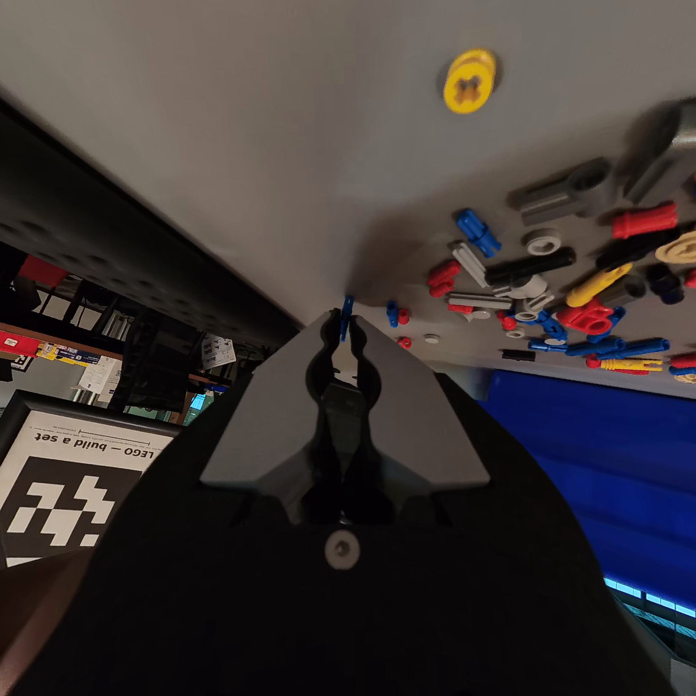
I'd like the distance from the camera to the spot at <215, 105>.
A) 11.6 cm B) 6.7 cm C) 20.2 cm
B
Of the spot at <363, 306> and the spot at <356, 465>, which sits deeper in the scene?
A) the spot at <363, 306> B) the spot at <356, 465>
A
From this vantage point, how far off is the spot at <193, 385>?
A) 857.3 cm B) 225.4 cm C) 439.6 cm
B
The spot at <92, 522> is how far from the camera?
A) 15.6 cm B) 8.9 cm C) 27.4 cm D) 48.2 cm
D
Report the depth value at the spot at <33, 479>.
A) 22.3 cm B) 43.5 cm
B
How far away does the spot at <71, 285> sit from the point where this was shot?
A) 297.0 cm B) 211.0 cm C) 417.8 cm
A
